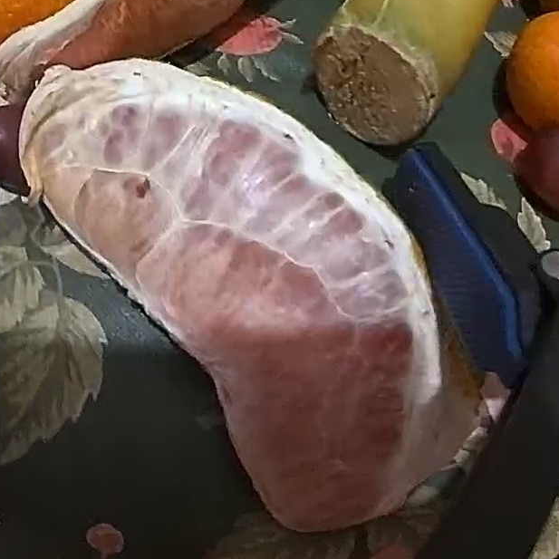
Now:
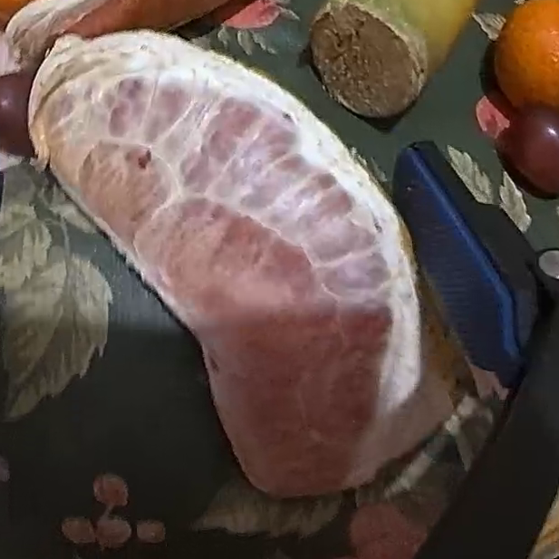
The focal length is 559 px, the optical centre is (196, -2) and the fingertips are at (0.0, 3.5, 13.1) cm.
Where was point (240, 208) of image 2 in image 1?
[245, 232]
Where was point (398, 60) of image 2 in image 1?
[405, 84]
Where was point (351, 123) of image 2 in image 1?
[358, 149]
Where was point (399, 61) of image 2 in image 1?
[407, 85]
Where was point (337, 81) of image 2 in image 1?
[343, 108]
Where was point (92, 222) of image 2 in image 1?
[89, 256]
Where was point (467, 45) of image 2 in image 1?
[479, 65]
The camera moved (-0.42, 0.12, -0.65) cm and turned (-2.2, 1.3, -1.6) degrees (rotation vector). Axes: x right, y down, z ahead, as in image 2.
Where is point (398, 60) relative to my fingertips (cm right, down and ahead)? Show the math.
In image 1: (405, 84)
Lens distortion: too large to triangulate
Depth ≈ 12.0 cm
Right of the camera ≈ 4.6 cm
Down from the camera ≈ 1.4 cm
From the fingertips = (right, down, depth) - fingertips = (4.6, 1.4, 12.0) - (0.0, 3.5, 13.1) = (4.6, -2.1, -1.1) cm
Between the fingers? no
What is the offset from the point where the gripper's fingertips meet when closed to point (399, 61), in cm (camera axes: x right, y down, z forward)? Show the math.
In image 1: (407, 85)
Lens distortion: large, but it mostly cancels out here
Corrected for the turn = (407, 85) rotated by (2.2, -1.3, 1.6) degrees = (389, 68)
Disparity in x = 389 - 399 = -10 px
Pixels from centre = 389 - 196 = 193 px
Depth = (focal length × move right - pixels from centre × move ahead) / disparity = (559 × (-0.42) - 193 × (-0.65)) / (-10) = (-234.78 - (-125.45)) / (-10) = -109.33 / (-10) = 10.9 cm
Right of the camera ≈ 4.2 cm
Down from the camera ≈ 1.3 cm
From the fingertips = (right, down, depth) - fingertips = (4.2, 1.3, 10.9) - (0.0, 3.5, 13.1) = (4.2, -2.2, -2.2) cm
Between the fingers? no
